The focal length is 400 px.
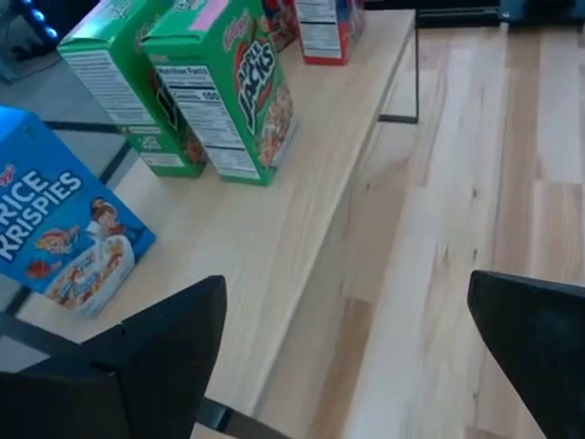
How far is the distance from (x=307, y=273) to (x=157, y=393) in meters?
0.18

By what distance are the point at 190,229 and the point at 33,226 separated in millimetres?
101

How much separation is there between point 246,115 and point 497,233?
0.28m

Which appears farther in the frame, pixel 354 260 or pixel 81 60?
pixel 354 260

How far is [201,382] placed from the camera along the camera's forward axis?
0.09m

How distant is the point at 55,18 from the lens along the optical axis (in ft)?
9.34

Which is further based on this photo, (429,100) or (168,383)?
(429,100)

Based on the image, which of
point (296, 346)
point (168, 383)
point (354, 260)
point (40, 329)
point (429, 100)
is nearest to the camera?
point (168, 383)

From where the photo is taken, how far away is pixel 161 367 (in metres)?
0.07

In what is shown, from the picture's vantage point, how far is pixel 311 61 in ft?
1.24

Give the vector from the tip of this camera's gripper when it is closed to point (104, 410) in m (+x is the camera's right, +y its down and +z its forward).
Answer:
(-0.042, 0.007, -0.052)

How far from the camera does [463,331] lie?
1.135ft

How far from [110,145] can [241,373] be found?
223.7 cm

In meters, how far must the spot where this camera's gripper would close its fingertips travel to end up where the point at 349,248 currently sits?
0.32

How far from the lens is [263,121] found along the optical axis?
0.28 metres

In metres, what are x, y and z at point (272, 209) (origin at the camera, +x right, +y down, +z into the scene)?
(-0.014, -0.008, 0.290)

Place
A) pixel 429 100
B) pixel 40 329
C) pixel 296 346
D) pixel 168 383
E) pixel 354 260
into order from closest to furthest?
pixel 168 383
pixel 40 329
pixel 296 346
pixel 354 260
pixel 429 100

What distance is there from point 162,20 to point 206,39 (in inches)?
1.53

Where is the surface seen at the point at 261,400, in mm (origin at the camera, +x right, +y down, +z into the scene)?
(-17, 99, 216)

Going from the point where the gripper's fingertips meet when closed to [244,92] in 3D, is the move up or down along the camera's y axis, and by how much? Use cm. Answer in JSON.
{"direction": "up", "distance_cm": 10.2}

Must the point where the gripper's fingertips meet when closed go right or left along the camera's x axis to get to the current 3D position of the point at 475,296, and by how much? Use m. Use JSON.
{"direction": "right", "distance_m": 0.033}

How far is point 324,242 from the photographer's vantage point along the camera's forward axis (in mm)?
266

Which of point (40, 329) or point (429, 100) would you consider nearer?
point (40, 329)

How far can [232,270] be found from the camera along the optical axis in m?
0.27

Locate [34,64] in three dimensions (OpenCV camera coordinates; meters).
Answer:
(-2.005, -1.211, 3.143)

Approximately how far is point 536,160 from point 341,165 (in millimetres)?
274

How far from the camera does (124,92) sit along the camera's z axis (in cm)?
26.1
